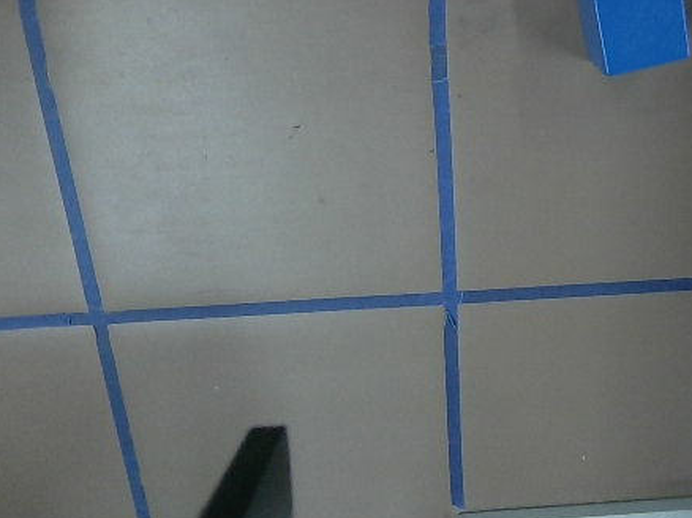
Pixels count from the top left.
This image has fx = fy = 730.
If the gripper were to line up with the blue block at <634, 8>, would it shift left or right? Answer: To line up with the blue block at <634, 8>, the gripper must shift right.
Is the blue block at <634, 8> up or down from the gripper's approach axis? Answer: In the gripper frame, pointing straight at the blue block at <634, 8> requires the gripper to move up.
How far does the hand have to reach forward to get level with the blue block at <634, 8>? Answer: The forward distance from the fingertips along the gripper's axis to the blue block at <634, 8> is 0.260 metres.
